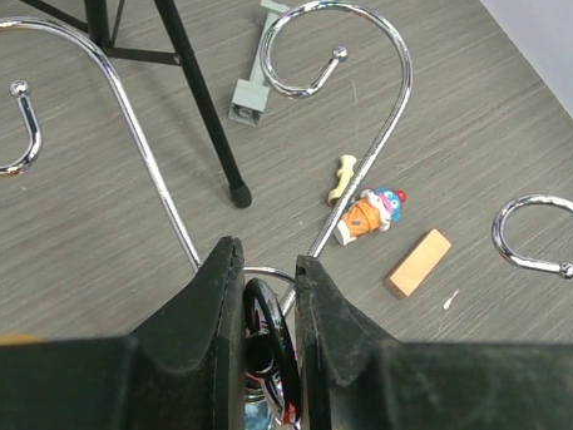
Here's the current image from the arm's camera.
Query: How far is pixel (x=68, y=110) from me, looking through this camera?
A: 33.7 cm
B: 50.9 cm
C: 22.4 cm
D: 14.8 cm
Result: B
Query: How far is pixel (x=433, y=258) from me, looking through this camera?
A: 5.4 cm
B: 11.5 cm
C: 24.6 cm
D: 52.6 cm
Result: D
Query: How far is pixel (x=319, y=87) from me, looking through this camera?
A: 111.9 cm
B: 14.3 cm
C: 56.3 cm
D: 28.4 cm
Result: C
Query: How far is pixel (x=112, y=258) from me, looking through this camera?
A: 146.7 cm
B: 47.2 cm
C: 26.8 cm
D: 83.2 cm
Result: B
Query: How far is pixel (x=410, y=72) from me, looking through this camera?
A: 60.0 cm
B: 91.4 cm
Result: A
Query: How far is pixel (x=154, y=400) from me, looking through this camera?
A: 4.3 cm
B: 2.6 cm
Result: A
